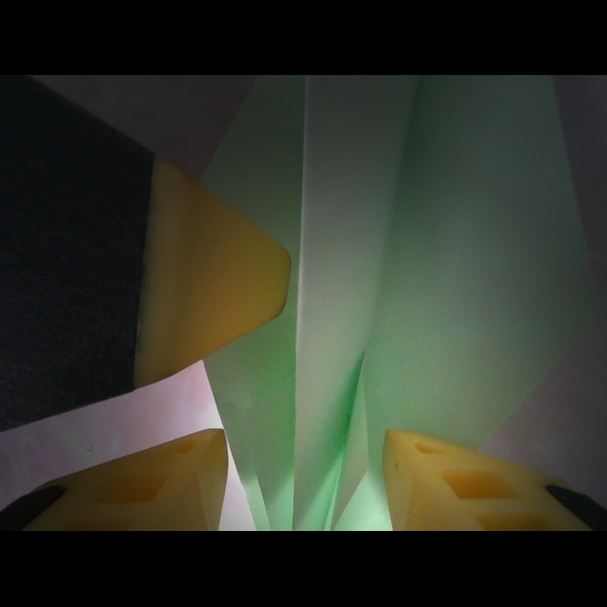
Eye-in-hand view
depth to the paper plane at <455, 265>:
0.097 meters
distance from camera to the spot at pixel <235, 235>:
0.066 meters
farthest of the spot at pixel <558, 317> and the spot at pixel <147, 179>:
the spot at pixel <558, 317>
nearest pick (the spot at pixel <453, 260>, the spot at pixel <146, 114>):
the spot at pixel <453, 260>
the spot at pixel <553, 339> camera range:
0.091 meters
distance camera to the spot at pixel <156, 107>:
0.137 meters
